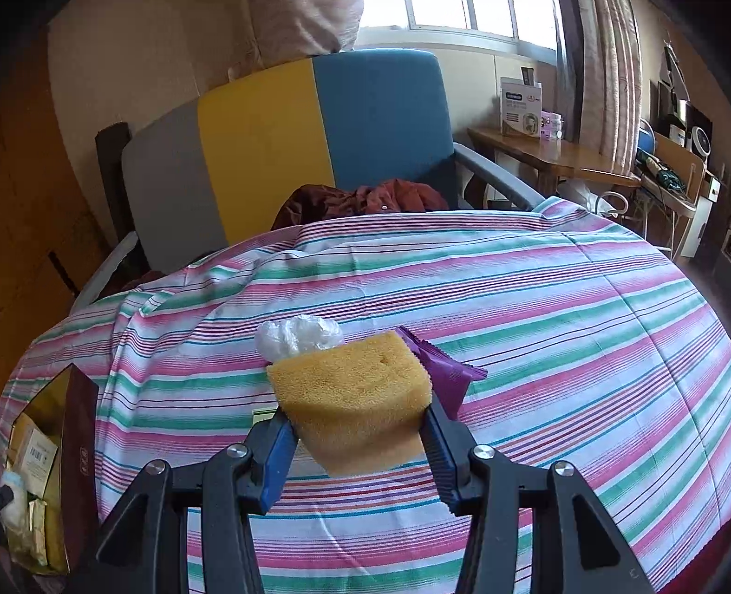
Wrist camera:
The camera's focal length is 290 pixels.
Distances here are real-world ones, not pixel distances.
The spot at [566, 243] lies at a distance from the spot at [243, 349] of about 0.46 metres.
The spot at [203, 146] sits 0.69 metres from the camera.
From the viewpoint, the spot at [566, 243] is farther than the spot at [243, 349] by approximately 0.08 metres.
The spot at [529, 381] has a depth from the camera of 0.21 metres.
The distance of the spot at [300, 221] from the spot at [203, 146] is about 0.51 metres.
